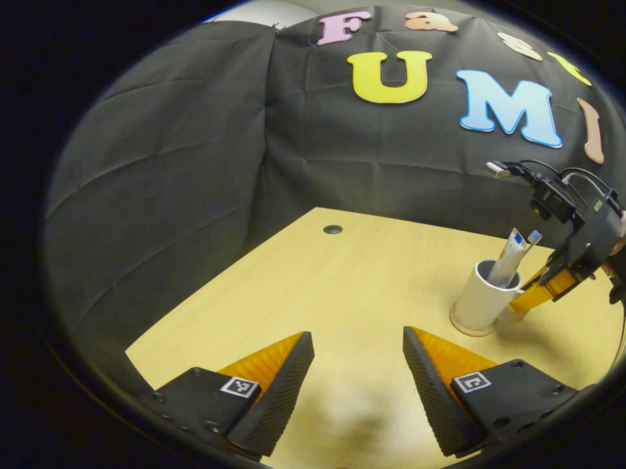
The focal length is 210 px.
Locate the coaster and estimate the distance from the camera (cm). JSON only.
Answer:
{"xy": [466, 330], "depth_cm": 24.4}

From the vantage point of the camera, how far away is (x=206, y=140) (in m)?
0.692

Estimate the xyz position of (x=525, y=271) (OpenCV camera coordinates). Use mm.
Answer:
(564, 116, 329)

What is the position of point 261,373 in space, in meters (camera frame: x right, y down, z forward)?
(-0.032, 0.081, 0.085)

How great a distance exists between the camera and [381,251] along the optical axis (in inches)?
20.35

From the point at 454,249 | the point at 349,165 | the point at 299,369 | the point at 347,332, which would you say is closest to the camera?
the point at 299,369

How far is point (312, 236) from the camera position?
0.626m

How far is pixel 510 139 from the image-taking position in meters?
0.403

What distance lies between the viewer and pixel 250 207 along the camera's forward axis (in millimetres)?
988

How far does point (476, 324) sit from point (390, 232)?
428mm

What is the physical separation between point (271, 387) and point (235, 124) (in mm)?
1004

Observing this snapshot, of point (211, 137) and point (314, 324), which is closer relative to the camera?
point (314, 324)

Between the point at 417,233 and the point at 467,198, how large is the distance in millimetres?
256

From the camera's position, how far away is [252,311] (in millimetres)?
362

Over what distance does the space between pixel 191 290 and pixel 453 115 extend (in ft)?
4.347

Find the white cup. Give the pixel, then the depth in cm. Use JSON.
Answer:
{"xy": [478, 303], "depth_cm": 22.4}

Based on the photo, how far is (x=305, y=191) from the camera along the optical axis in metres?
0.924

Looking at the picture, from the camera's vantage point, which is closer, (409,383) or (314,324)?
(409,383)

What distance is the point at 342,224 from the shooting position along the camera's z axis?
69.4 cm
